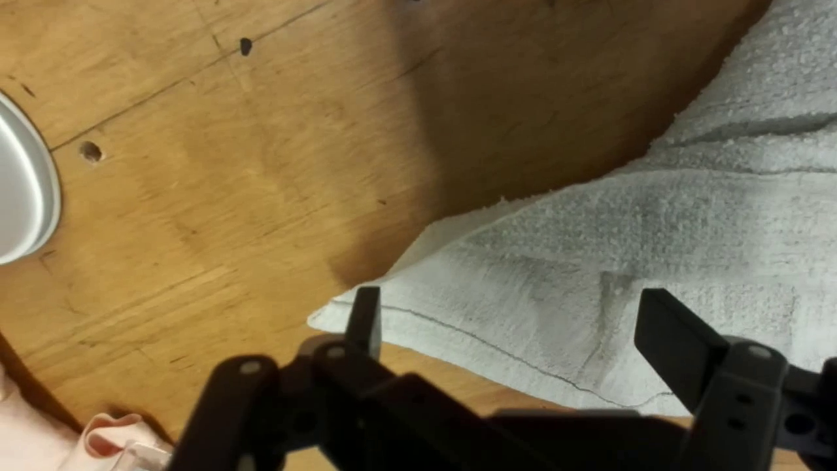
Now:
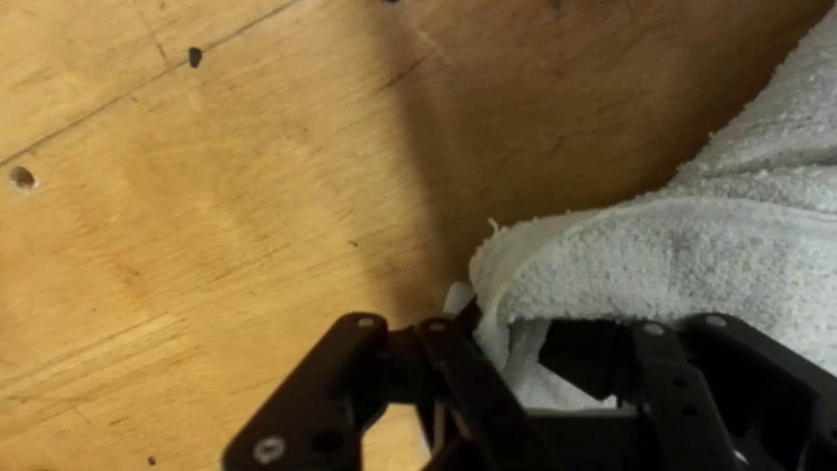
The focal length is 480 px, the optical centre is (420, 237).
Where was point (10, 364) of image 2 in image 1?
[81, 313]
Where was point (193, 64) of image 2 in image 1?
[244, 52]
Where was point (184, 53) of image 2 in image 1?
[236, 43]
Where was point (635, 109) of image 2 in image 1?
[615, 88]
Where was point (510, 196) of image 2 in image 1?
[512, 161]
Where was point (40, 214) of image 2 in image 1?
[107, 182]
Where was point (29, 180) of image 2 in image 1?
[96, 154]
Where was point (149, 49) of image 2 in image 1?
[205, 39]
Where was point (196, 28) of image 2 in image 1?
[246, 21]
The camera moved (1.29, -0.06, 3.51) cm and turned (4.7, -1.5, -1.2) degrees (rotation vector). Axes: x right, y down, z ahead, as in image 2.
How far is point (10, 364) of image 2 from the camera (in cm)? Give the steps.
Match in image 1: (81, 313)
Lens distortion: small
With the camera's turn undone = (81, 313) rotated by (-4.7, 1.5, 1.2) degrees = (92, 345)
Shift in x = 92 - 10 = 82 px
Pixels from centre = 92 - 420 = -328 px
Depth = (focal length · move right - pixels from centre · move ahead) / shift = (480 · 1.29 - (-328) · 3.51) / 82 = (619.2 - (-1151.28)) / 82 = 1770.48 / 82 = 21.6 cm
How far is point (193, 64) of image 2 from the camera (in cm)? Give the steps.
Match in image 1: (244, 52)
Lens distortion: small
With the camera's turn undone = (244, 52) rotated by (-4.7, 1.5, 1.2) degrees = (266, 94)
Shift in x = 266 - 193 = 73 px
Pixels from centre = 266 - 420 = -154 px
Depth = (focal length · move right - pixels from centre · move ahead) / shift = (480 · 1.29 - (-154) · 3.51) / 73 = (619.2 - (-540.54)) / 73 = 1159.74 / 73 = 15.9 cm
